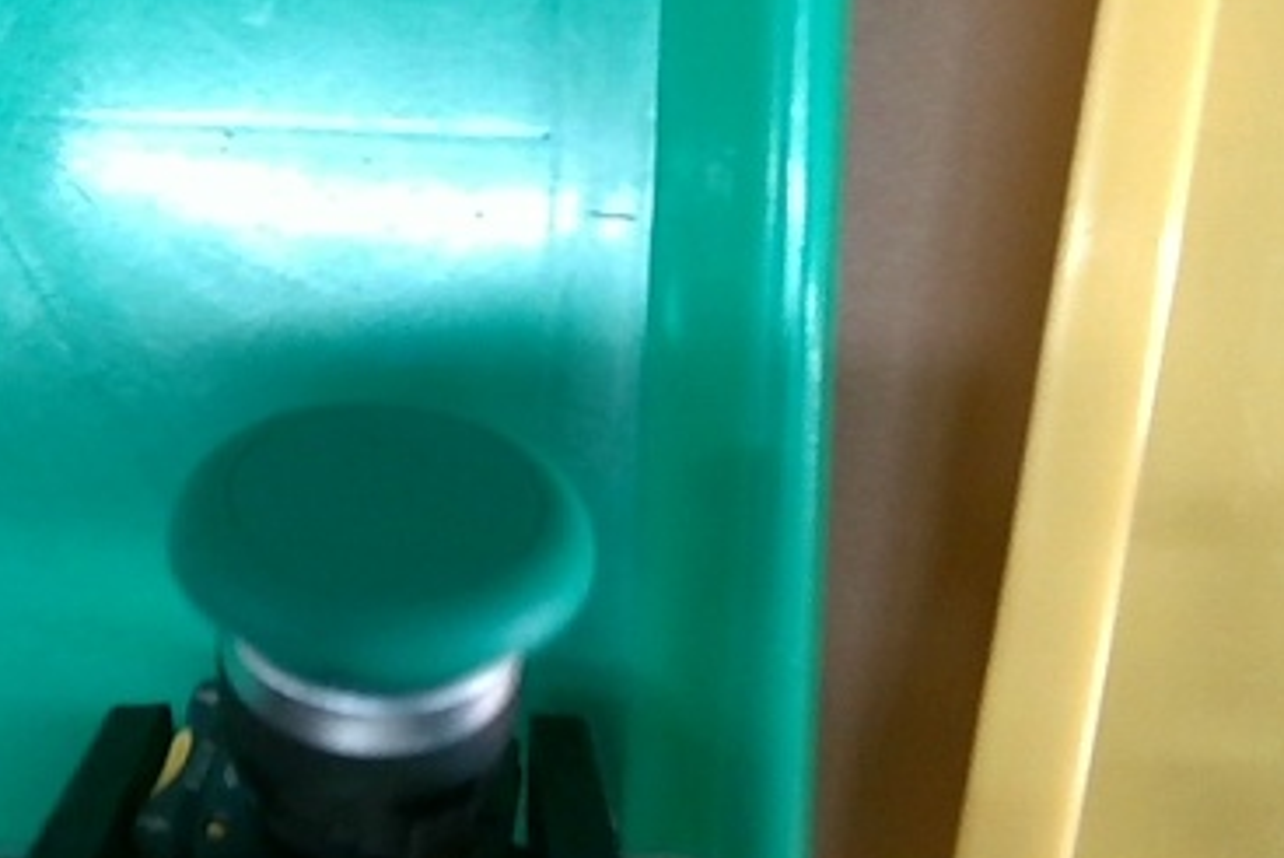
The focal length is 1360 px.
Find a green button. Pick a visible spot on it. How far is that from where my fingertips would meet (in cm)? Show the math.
Where the fingertips would meet: pixel (356, 793), depth: about 16.4 cm
Green button: pixel (386, 548), depth: about 13.6 cm
Ahead = object depth - fingertip depth = 13.6 - 16.4 = -2.8 cm
Right of the fingertips: about 0.5 cm
Down from the fingertips: about -3.5 cm
Straight-line distance = sqrt(ahead^2 + right^2 + down^2) = sqrt((-2.8)^2 + 0.5^2 + (-3.5)^2) = 4.5 cm
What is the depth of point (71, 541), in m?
0.195
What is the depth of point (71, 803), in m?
0.135
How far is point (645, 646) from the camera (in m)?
0.191
